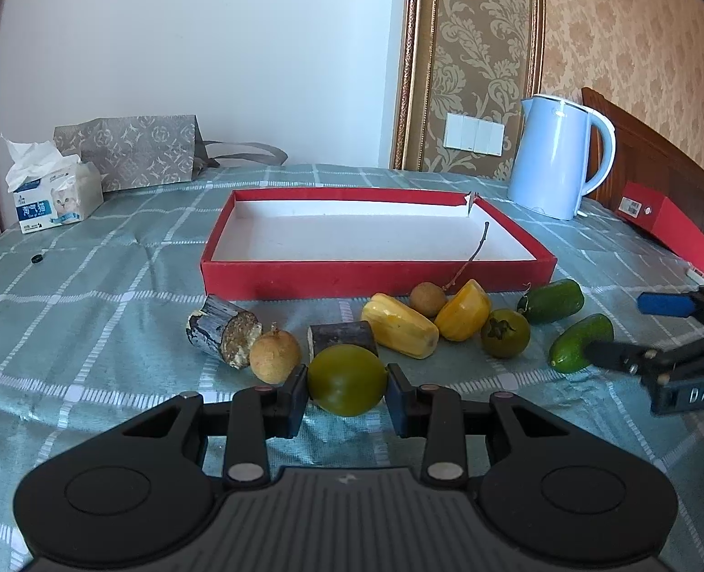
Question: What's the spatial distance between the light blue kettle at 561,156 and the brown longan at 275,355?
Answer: 614 millimetres

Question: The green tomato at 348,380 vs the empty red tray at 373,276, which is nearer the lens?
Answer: the green tomato

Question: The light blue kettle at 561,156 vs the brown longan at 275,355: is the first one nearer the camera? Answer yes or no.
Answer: no

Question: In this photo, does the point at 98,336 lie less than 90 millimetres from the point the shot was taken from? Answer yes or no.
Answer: no

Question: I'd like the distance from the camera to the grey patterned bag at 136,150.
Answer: 455 millimetres

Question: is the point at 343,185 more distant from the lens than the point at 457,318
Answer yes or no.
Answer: yes

